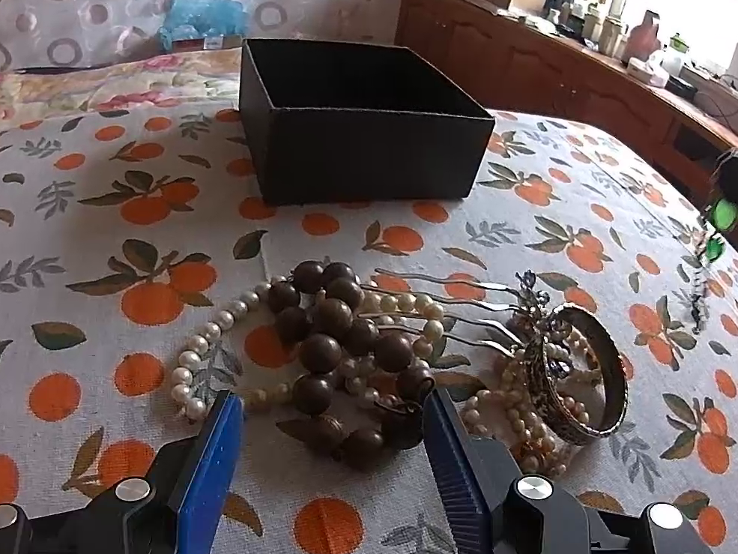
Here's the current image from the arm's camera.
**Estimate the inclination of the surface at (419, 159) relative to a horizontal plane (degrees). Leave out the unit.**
89

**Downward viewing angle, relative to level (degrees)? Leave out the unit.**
42

